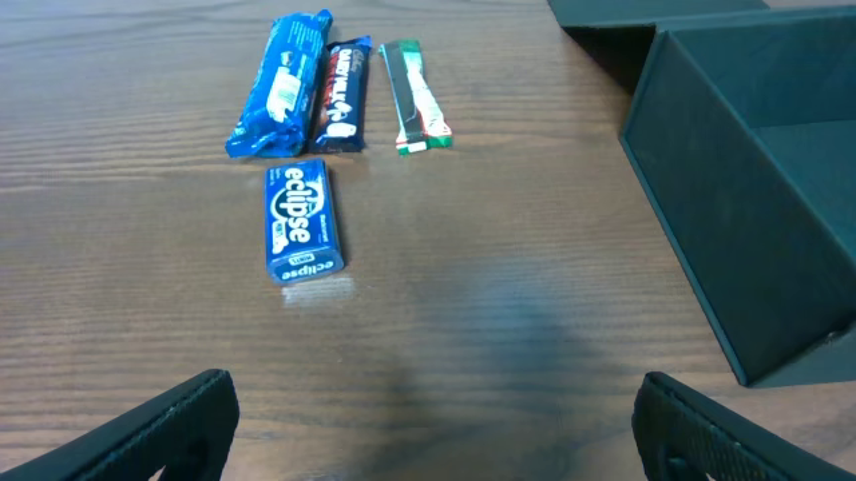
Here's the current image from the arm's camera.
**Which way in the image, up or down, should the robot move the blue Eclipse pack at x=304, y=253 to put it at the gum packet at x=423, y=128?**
up

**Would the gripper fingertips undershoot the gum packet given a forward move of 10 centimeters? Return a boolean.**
True

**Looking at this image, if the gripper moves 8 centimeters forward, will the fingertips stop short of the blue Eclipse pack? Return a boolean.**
True

